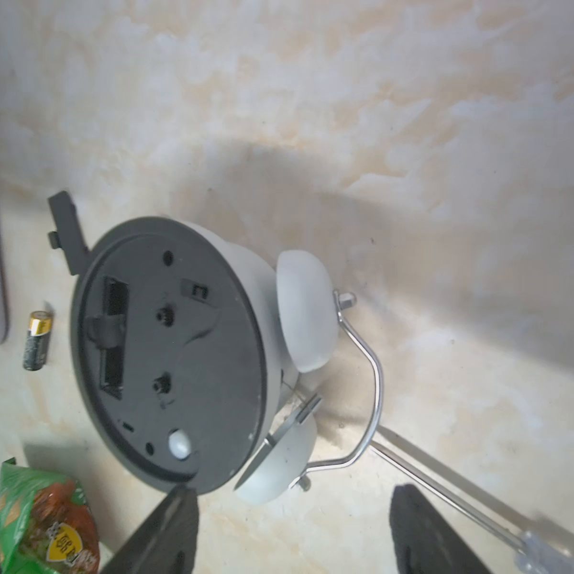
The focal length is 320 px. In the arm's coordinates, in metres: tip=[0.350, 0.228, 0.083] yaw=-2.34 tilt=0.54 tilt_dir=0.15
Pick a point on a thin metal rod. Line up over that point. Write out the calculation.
Thin metal rod: pixel (382, 451)
Spot straight below the gripper: (368, 392)
Gap right in the picture ≈ 0.008 m
Gap up in the picture ≈ -0.027 m
Picture right, in the arm's axes = (cos(yaw), sin(yaw)) = (cos(-2.34), sin(-2.34)) = (-0.696, -0.718)
Picture up, in the arm's axes = (-sin(yaw), cos(yaw)) = (0.718, -0.696)
Move = gap right × picture right + gap up × picture up = 0.008 × (-0.696, -0.718) + (-0.027) × (0.718, -0.696) = (-0.025, 0.013) m
Goal = tip + move = (0.350, 0.228) + (-0.025, 0.013) = (0.325, 0.241) m
Length of the move = √((-0.025)² + 0.013²) = 0.028 m
Lined up to begin with (within 0.02 m)? 0.028 ≥ 0.02, so no
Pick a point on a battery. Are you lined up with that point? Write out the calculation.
Battery: pixel (41, 319)
Spot straight below the gripper: (368, 392)
Gap right in the picture ≈ -0.266 m
Gap up in the picture ≈ 0.011 m
Picture right, in the arm's axes = (cos(yaw), sin(yaw)) = (cos(-2.34), sin(-2.34)) = (-0.696, -0.718)
Picture up, in the arm's axes = (-sin(yaw), cos(yaw)) = (0.718, -0.696)
Move = gap right × picture right + gap up × picture up = -0.266 × (-0.696, -0.718) + 0.011 × (0.718, -0.696) = (0.193, 0.183) m
Goal = tip + move = (0.350, 0.228) + (0.193, 0.183) = (0.543, 0.411) m
Length of the move = √(0.193² + 0.183²) = 0.266 m
Lined up (within 0.02 m)? 0.266 ≥ 0.02, so no
